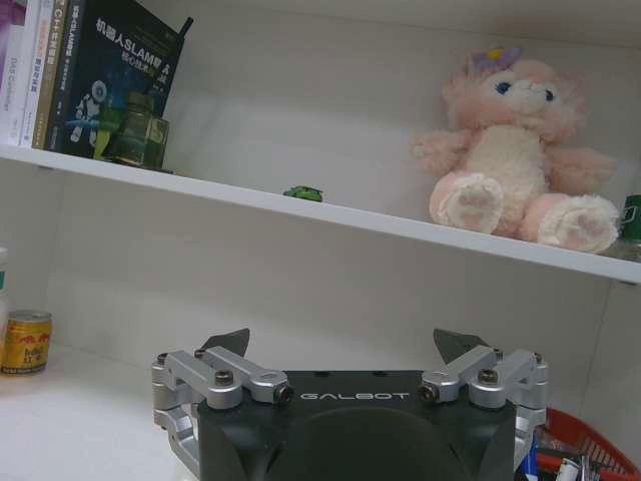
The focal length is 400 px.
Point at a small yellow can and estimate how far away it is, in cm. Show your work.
Pixel: (25, 342)
Endpoints: (22, 373), (31, 309)
Apparent size = sqrt((31 - 22)^2 + (373 - 309)^2) = 65 px
Physical size ≈ 9.8 cm
Depth = focal length * physical size / apparent size = 400 * 9.8 / 65 = 60.3 cm
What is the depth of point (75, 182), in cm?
74.3
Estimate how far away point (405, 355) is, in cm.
64.6
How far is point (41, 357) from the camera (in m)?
0.62
